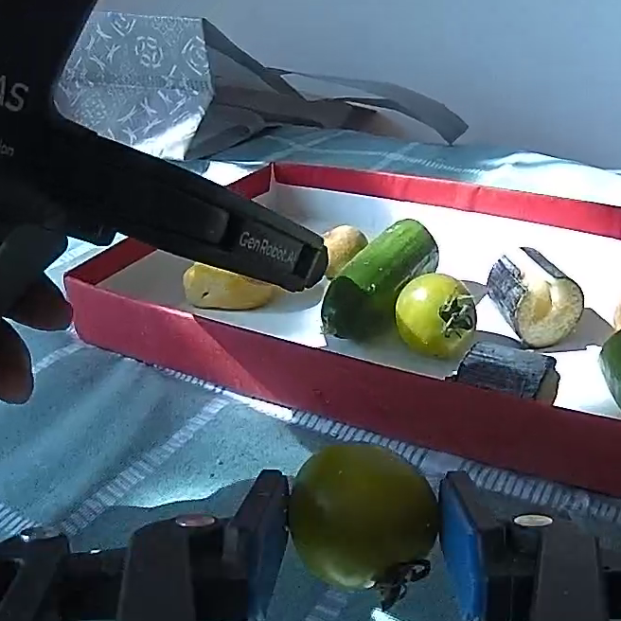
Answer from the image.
[request] gripper aperture needed for the green tomato @ <434, 309>?
[reply] 1.3 inches.
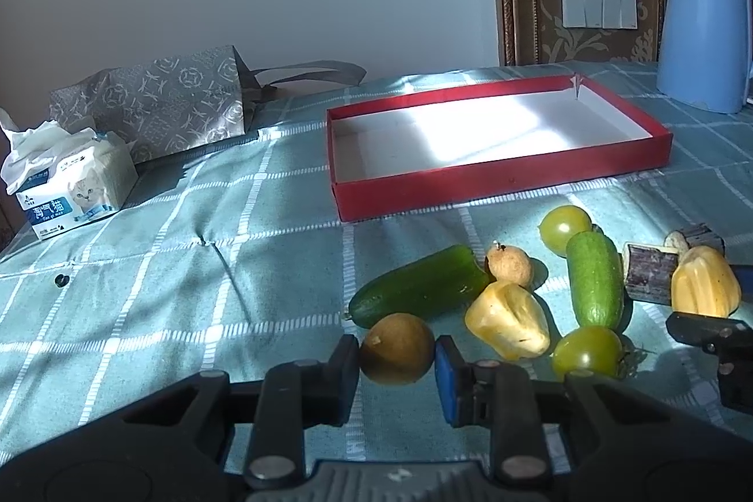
[request] gripper aperture needed for the cucumber @ <442, 281>?
[reply] 1.2 inches.
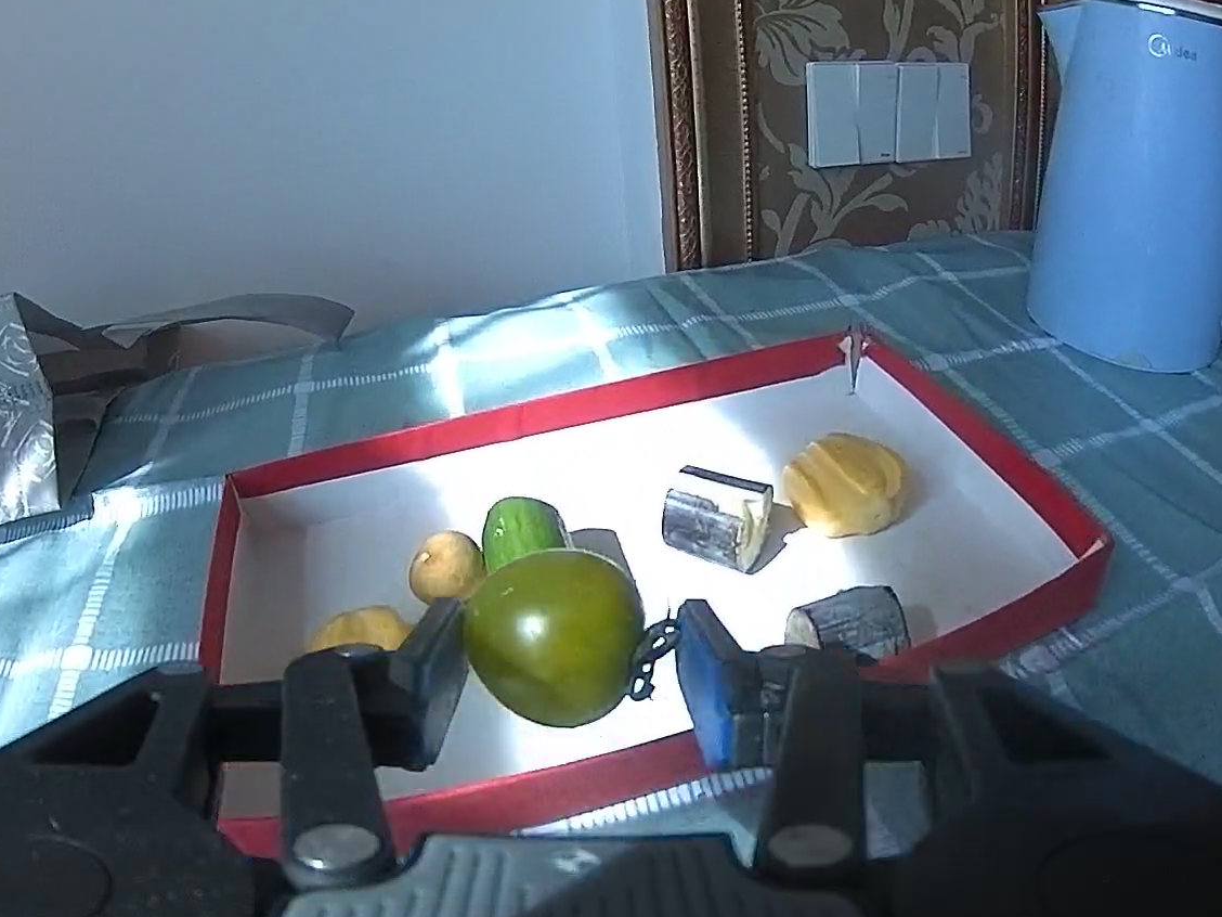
[request] gripper aperture needed for the dark green tomato @ <555, 622>?
[reply] 1.2 inches.
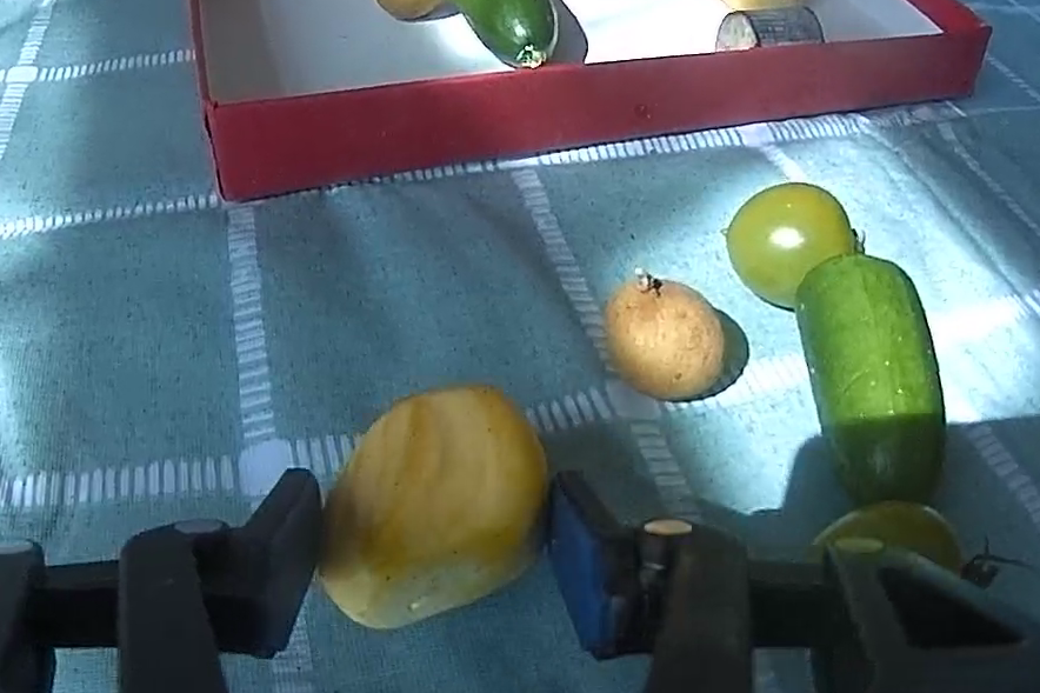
[request] gripper aperture needed for the small round tan fruit @ <665, 332>?
[reply] 1.2 inches.
